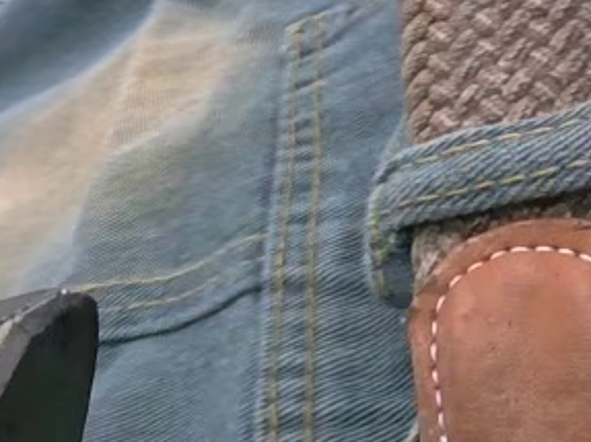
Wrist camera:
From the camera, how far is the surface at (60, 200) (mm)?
199 mm

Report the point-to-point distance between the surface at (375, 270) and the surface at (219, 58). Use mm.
102 mm

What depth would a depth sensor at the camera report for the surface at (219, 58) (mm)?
197 mm

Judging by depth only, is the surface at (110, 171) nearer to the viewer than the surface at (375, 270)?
no

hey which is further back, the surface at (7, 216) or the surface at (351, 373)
the surface at (7, 216)

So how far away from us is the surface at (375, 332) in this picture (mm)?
117 mm

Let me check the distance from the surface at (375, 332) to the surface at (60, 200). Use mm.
109 mm

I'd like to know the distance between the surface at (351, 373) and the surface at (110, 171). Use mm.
88 mm

